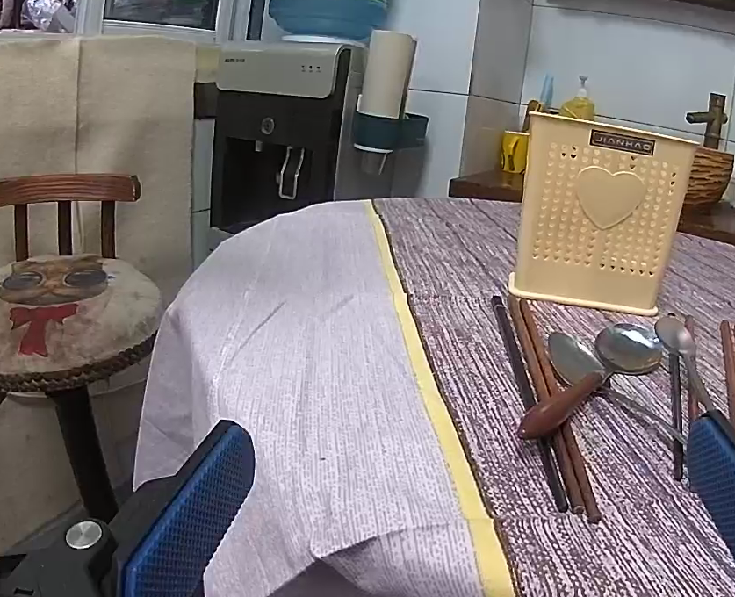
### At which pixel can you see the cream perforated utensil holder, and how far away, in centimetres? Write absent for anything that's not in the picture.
(600, 226), 39.4 centimetres

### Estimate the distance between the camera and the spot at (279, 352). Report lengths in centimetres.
Approx. 31.9 centimetres

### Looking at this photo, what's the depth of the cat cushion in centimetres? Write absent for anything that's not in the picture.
Approx. 58.5 centimetres

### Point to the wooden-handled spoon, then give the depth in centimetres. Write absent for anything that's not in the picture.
(560, 401), 25.1 centimetres

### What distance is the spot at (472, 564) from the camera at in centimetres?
Approx. 17.1 centimetres

